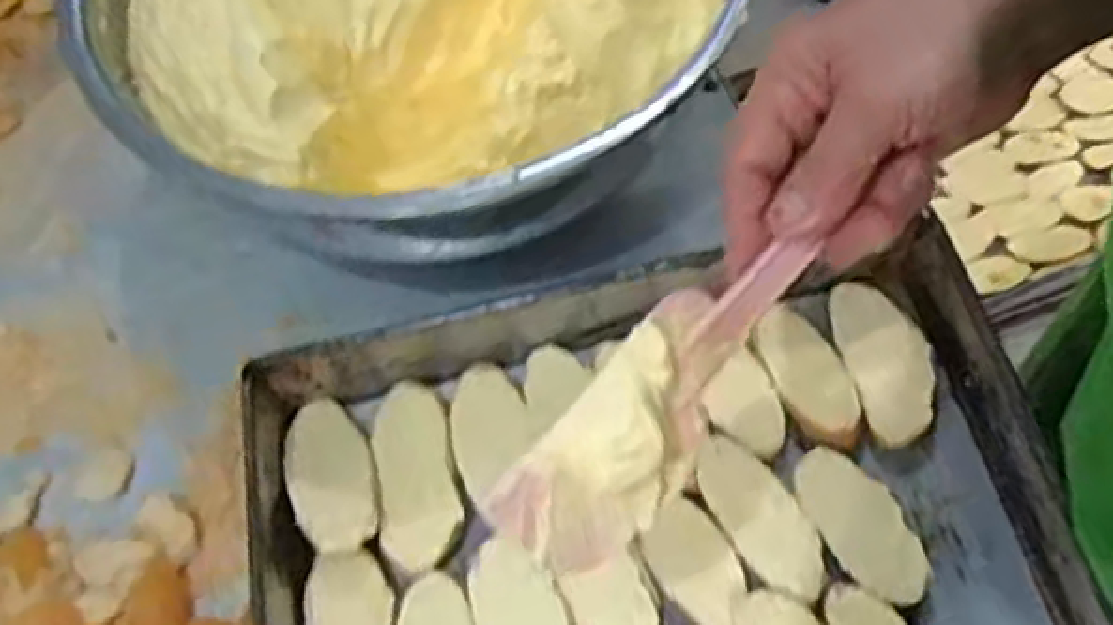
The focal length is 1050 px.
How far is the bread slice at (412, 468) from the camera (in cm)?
53.5
